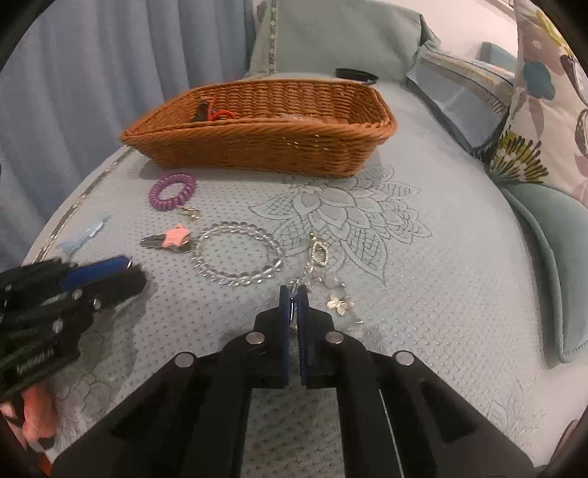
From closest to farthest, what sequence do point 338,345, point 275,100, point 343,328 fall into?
point 338,345
point 343,328
point 275,100

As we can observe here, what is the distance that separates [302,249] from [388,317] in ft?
0.239

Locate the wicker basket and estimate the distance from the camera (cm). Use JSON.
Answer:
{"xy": [257, 147], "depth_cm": 18.4}

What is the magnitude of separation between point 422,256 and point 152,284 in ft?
0.655

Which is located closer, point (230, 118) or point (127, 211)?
point (127, 211)

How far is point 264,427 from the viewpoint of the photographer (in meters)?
0.085

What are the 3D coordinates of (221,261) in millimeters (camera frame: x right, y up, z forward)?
(-49, -16, 150)

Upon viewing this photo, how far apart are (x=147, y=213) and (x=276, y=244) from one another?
0.137 metres

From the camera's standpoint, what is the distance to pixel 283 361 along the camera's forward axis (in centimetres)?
7.1

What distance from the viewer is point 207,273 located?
144 millimetres

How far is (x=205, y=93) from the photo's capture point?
295 millimetres

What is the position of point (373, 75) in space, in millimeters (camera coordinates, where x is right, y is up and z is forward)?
(346, 699, 739)

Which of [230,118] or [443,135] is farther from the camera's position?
[443,135]

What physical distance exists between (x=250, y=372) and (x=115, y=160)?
440 millimetres

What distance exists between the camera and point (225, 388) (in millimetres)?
54

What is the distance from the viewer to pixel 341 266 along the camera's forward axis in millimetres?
146

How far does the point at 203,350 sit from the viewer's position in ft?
0.363

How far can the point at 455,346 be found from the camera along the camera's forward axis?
0.104 meters

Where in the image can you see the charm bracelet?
[320,257]
